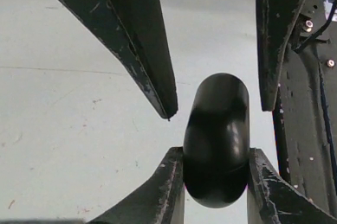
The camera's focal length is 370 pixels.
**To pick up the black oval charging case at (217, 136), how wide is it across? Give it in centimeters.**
roughly 2.3cm

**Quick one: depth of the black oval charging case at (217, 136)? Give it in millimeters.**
roughly 123mm

